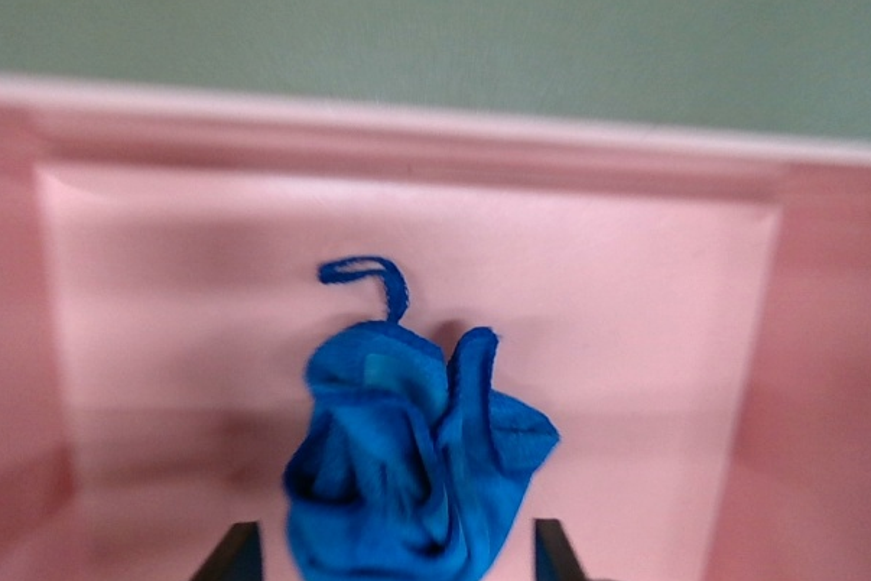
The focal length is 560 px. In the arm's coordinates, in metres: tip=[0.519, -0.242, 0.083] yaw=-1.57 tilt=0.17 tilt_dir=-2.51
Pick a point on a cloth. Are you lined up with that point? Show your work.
Cloth: pixel (409, 476)
Spot straight below the gripper: (391, 472)
Gap right in the image ≈ 0.006 m
Gap up in the image ≈ -0.002 m
Image right, in the arm's axes = (cos(yaw), sin(yaw)) = (cos(-1.57), sin(-1.57)) = (0.001, -1.000)
Image up, in the arm's axes = (-sin(yaw), cos(yaw)) = (1.000, 0.001)
Move = gap right × image right + gap up × image up = 0.006 × (0.001, -1.000) + (-0.002) × (1.000, 0.001) = (-0.002, -0.006) m
Goal = tip + move = (0.519, -0.242) + (-0.002, -0.006) = (0.517, -0.248) m
Distance to move = √((-0.002)² + (-0.006)²) = 0.006 m
Lined up (within 0.02 m)? 0.006 < 0.02, so yes
